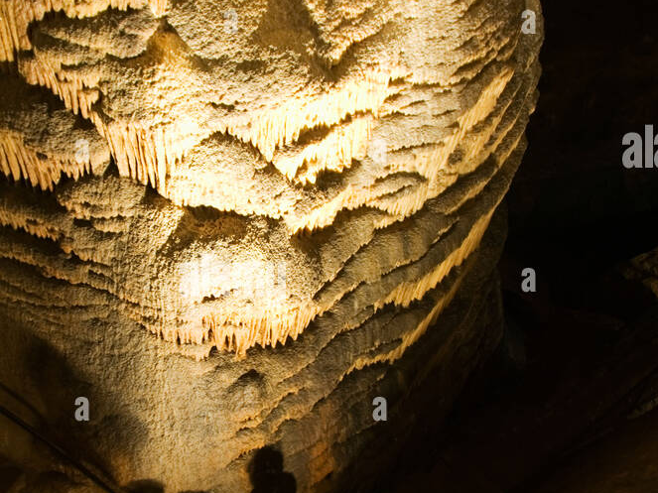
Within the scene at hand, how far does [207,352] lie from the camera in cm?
486

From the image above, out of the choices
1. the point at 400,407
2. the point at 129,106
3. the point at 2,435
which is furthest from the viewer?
the point at 400,407

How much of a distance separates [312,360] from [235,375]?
1.91 feet

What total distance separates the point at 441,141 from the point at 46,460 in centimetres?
359

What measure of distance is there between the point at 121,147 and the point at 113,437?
1918 millimetres

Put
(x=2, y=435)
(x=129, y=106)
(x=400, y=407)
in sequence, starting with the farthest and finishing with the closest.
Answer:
(x=400, y=407), (x=2, y=435), (x=129, y=106)

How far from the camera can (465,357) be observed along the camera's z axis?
24.1 ft

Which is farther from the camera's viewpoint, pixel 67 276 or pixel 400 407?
pixel 400 407

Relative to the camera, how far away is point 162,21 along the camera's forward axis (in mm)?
4516

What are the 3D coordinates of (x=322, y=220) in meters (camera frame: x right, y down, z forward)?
(-0.06, -0.16, 5.17)

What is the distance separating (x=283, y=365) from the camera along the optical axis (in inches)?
201

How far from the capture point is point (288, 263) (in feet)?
16.0

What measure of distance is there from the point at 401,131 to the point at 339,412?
2.05 m

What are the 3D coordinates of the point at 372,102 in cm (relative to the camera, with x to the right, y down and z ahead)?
(27, -94, 529)

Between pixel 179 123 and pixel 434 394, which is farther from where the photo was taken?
pixel 434 394

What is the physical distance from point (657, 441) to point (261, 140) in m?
3.98

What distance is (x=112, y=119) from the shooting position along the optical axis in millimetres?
4443

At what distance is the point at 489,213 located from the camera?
21.4ft

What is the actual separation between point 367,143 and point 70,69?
2.00m

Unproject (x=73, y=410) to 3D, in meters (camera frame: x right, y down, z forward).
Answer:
(-1.71, 1.09, 4.90)

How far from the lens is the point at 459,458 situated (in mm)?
7543

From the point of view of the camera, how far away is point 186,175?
182 inches

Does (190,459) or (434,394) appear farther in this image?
(434,394)
